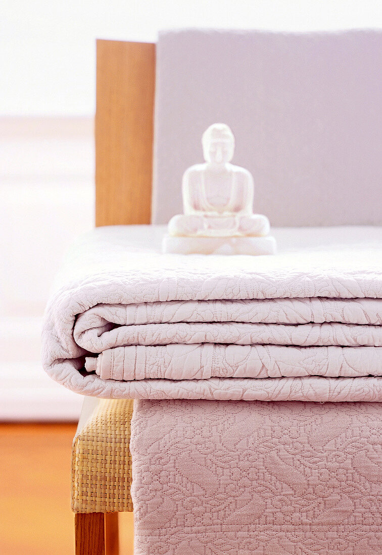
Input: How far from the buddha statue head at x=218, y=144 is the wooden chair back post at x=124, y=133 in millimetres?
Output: 326
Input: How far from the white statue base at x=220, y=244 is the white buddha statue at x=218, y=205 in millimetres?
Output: 66
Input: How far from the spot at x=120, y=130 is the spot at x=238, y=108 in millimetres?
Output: 183
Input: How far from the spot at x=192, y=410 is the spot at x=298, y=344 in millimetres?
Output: 102
